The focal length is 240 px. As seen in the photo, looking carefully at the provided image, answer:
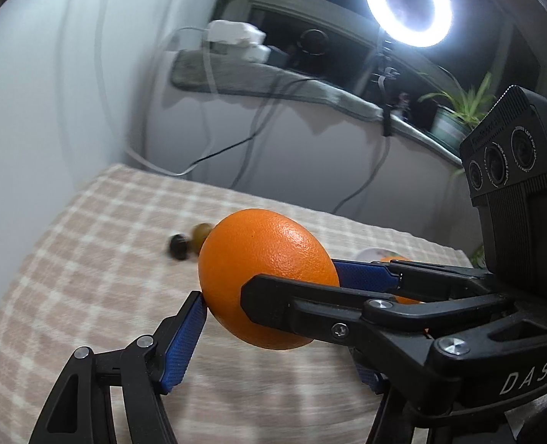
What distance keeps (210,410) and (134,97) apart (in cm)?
48.7

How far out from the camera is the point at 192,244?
24.4cm

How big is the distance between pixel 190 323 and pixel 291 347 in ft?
0.151

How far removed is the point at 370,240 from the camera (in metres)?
0.377

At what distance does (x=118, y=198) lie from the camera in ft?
0.892

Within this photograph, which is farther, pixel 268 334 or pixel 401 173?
pixel 401 173

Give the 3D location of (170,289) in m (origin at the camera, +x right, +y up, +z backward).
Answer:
(-0.098, -0.064, -0.203)

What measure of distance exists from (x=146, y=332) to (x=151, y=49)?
1.555 feet

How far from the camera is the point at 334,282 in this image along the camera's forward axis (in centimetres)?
10.2

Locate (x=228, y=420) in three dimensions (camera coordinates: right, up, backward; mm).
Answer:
(-34, -147, -126)

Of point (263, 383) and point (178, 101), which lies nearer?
point (263, 383)

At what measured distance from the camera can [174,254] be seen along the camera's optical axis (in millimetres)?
229

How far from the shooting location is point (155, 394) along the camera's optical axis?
0.155ft

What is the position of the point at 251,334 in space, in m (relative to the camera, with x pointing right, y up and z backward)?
(-0.009, -0.048, -0.092)

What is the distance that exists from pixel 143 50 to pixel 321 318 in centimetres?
48.0

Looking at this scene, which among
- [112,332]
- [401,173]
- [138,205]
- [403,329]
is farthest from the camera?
[401,173]

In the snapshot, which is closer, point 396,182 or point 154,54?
point 154,54

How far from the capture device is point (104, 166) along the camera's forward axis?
1.048 feet

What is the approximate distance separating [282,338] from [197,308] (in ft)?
0.132

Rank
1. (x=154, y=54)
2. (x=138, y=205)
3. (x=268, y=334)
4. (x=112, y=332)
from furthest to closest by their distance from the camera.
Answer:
(x=154, y=54), (x=138, y=205), (x=112, y=332), (x=268, y=334)

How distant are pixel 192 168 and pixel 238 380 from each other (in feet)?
1.509

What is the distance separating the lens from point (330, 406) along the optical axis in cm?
15.3

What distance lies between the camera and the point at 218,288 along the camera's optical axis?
0.096m
